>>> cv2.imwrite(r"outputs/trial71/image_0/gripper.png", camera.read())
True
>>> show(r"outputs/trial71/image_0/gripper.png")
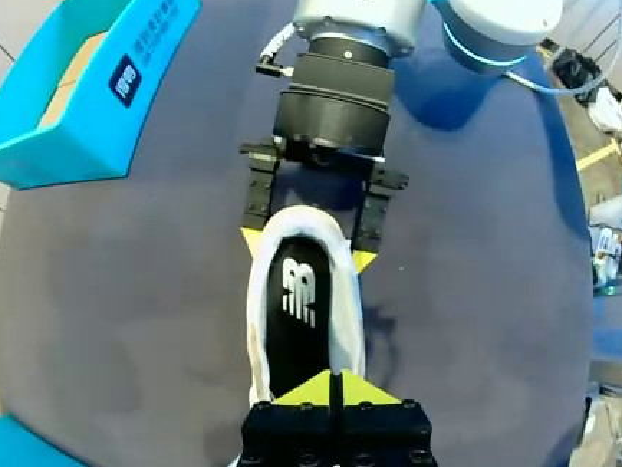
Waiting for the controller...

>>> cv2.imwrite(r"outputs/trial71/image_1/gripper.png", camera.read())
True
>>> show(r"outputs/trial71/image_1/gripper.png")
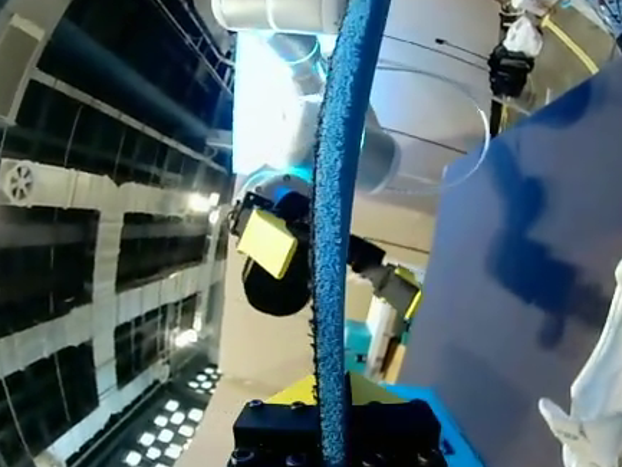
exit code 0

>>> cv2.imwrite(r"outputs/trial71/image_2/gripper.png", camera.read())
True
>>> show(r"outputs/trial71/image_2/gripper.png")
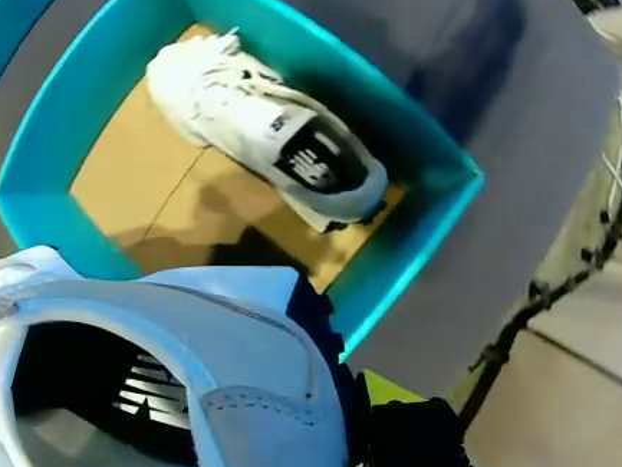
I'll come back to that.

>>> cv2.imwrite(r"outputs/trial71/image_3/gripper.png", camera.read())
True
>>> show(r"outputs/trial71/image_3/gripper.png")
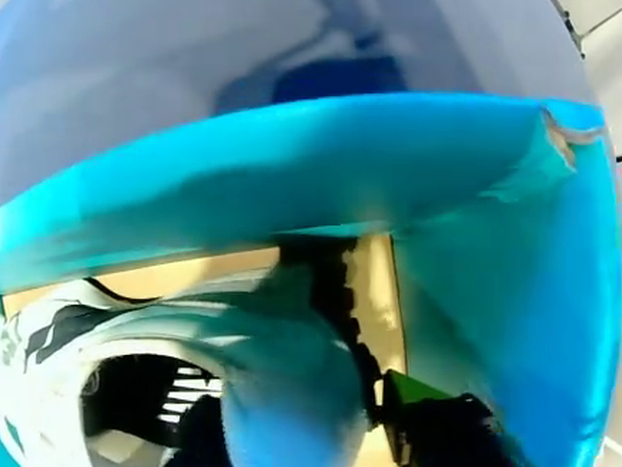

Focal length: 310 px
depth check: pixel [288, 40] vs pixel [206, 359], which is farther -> pixel [288, 40]
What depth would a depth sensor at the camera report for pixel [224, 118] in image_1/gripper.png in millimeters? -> about 6740mm
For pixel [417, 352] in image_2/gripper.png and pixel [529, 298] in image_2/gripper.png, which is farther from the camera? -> pixel [529, 298] in image_2/gripper.png
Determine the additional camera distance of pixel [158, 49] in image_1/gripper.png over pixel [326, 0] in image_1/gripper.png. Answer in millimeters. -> about 4059mm
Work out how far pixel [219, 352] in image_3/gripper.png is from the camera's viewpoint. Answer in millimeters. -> about 73mm
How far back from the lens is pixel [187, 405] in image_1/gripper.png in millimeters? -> about 5711mm
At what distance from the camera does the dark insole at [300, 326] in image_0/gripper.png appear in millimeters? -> about 257mm
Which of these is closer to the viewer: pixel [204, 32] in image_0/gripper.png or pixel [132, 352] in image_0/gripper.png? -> pixel [132, 352] in image_0/gripper.png
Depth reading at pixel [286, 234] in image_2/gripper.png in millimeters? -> about 336mm
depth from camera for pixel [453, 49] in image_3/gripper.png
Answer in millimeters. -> about 173mm
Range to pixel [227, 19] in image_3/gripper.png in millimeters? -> about 179mm
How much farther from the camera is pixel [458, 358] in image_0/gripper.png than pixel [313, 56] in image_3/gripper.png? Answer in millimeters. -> 101mm
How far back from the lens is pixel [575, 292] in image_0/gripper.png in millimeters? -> about 286mm
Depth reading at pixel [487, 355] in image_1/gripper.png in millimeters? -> about 454mm
